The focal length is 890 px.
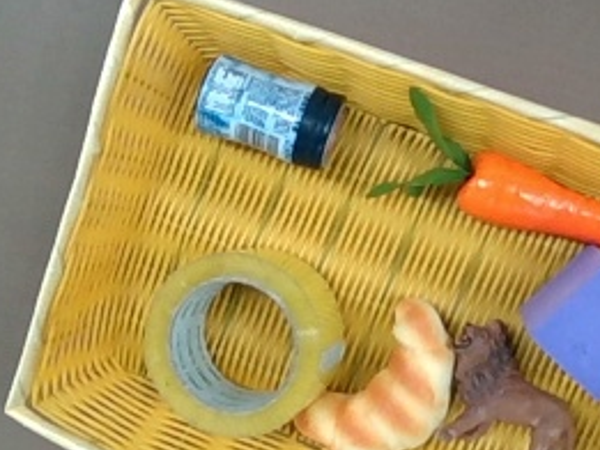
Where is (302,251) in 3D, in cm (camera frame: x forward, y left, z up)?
(57.7, -0.3, -1.7)

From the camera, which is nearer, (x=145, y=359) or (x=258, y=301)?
(x=145, y=359)

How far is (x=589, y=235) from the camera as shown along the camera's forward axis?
0.519 m

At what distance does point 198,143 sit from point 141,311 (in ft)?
0.384

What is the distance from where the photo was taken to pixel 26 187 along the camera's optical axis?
2.000ft

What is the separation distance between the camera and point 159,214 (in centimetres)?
59.1

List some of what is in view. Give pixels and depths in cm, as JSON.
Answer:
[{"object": "yellow basket", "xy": [67, 278], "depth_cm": 55.5}]

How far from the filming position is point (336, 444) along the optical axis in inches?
21.67

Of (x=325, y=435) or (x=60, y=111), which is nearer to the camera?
(x=325, y=435)

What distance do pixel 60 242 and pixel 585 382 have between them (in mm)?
316

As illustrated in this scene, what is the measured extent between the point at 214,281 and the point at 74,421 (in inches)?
5.08

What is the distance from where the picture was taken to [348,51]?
493mm

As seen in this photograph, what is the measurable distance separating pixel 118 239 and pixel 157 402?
11.0 centimetres

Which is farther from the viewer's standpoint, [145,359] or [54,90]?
[54,90]

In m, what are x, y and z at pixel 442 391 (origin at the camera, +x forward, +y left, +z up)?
(0.538, -0.088, -0.103)

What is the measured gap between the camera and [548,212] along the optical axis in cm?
51.4

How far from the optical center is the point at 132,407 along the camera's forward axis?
0.587 metres

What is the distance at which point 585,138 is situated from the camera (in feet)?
1.567
